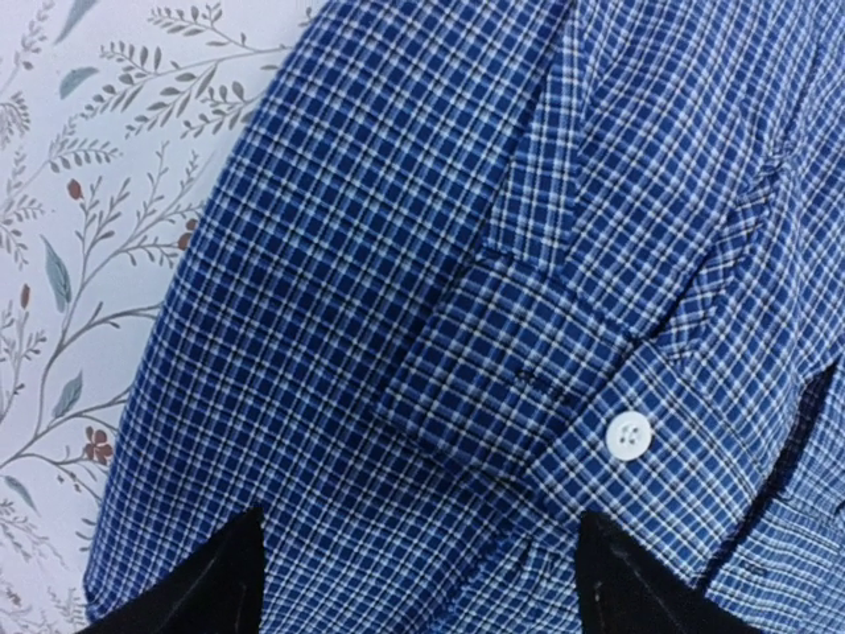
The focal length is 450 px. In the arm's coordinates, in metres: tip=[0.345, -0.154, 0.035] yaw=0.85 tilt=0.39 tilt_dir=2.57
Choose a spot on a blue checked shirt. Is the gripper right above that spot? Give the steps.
Blue checked shirt: at (499, 225)
Spot straight below the gripper: (426, 489)
Offset right in the picture ≈ 0.019 m
Offset up in the picture ≈ 0.072 m
Picture right, in the arm's axes = (cos(yaw), sin(yaw)) = (cos(0.85), sin(0.85)) = (0.660, 0.751)
Picture up, in the arm's axes = (-sin(yaw), cos(yaw)) = (-0.751, 0.660)
Move = offset right × picture right + offset up × picture up = 0.019 × (0.660, 0.751) + 0.072 × (-0.751, 0.660) = (-0.042, 0.062) m
Target = tip + move = (0.345, -0.154) + (-0.042, 0.062) = (0.303, -0.092) m
Length of the move = √((-0.042)² + 0.062²) = 0.075 m
Lined up (within 0.02 m)? 0.075 ≥ 0.02, so no
